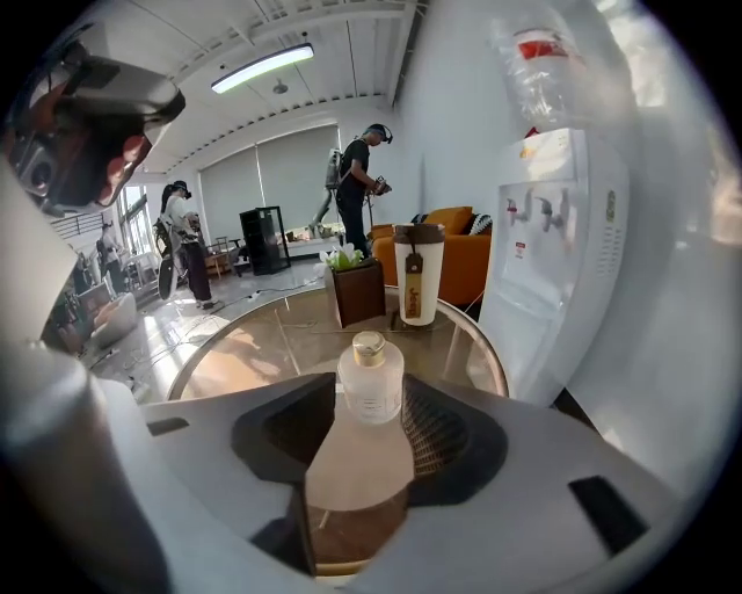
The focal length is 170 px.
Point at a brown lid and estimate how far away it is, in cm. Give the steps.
Pixel: (421, 233)
Edges: (394, 234), (444, 234)
Span in the image = 444 - 394 = 50 px
Real span ≈ 7.5 cm
Distance = focal length * real span / span in the image = 170 * 7.5 / 50 = 25.5 cm
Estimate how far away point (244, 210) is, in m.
2.975
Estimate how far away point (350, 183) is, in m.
1.585
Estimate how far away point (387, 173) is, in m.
2.644
